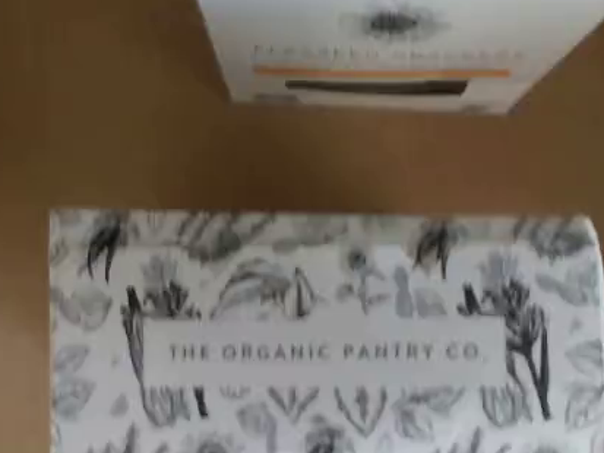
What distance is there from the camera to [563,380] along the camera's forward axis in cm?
18.4

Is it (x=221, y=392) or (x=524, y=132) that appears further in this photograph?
(x=524, y=132)

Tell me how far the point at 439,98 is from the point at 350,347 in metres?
0.193

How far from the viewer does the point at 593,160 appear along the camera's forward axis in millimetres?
384

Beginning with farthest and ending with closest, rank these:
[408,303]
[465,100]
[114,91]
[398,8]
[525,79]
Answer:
[114,91], [465,100], [525,79], [398,8], [408,303]

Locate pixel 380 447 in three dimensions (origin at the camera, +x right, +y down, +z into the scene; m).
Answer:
(0.017, 0.047, 0.186)

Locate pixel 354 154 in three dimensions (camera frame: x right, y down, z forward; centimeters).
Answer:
(2.3, -3.1, 38.1)

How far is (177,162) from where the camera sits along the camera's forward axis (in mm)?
377

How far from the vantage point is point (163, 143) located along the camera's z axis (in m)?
0.378

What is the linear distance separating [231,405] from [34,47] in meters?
0.249

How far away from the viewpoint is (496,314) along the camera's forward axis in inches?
7.27

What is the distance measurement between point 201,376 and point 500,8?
0.141m

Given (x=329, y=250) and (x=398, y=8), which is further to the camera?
(x=398, y=8)

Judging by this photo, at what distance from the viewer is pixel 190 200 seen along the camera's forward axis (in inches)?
14.80

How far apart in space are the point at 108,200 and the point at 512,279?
22.9cm

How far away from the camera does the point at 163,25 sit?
0.385 m

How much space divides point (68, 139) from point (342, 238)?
0.728 ft

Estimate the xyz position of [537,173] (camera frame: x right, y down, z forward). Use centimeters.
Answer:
(10.1, -2.3, 38.2)

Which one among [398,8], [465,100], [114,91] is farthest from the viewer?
[114,91]

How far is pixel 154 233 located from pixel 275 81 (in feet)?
0.517

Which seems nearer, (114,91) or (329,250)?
(329,250)

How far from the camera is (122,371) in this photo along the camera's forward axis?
0.187 metres

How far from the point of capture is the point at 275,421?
0.186m
